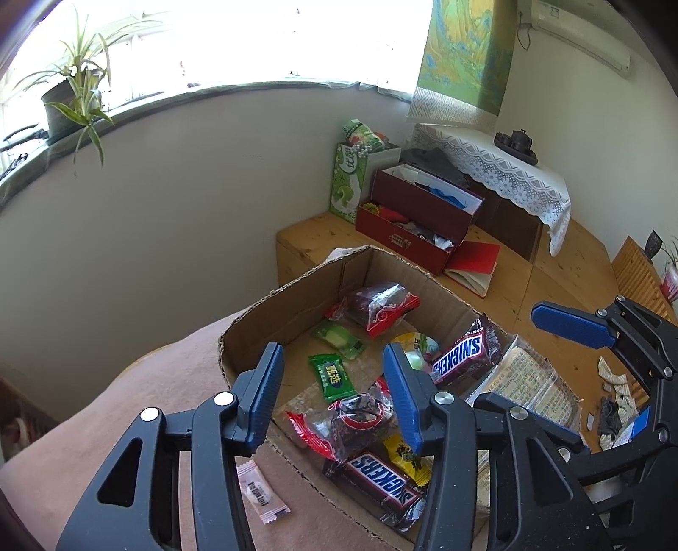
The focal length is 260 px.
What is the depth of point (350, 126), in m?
0.664
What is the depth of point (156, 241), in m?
0.476
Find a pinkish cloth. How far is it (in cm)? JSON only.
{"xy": [178, 382], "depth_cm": 18.5}
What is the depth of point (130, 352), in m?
0.544
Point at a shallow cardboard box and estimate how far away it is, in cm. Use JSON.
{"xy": [297, 293], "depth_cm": 20.3}
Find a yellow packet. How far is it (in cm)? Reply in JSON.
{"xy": [407, 460], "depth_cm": 14.6}
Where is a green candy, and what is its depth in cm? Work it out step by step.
Pixel: (331, 375)
Opposite edges: (319, 381), (345, 369)
Size in pixels = √((345 − 319)² + (381 − 369)²) = 29 px
True size ≈ 2.3 cm
Depth = focal length × true size ÷ size in pixels = 260 × 2.3 ÷ 29 = 20.6 cm
